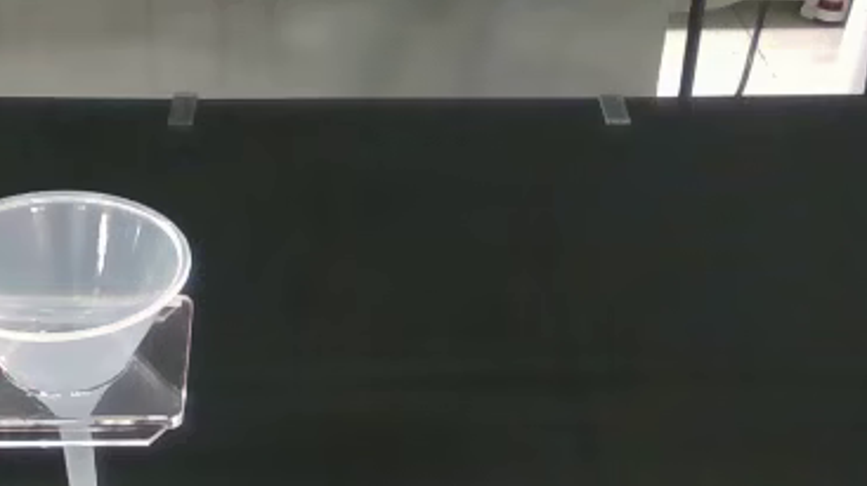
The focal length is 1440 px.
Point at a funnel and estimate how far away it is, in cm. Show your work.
Pixel: (55, 279)
Edges: (10, 374), (186, 248)
Apparent size = √((186 − 10)² + (374 − 248)²) = 216 px
Real size ≈ 7.2 cm
Distance = focal length × real size / apparent size = 1440 × 7.2 / 216 = 48.0 cm
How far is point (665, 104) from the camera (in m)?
1.056
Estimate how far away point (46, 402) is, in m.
0.493
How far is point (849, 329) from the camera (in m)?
0.849
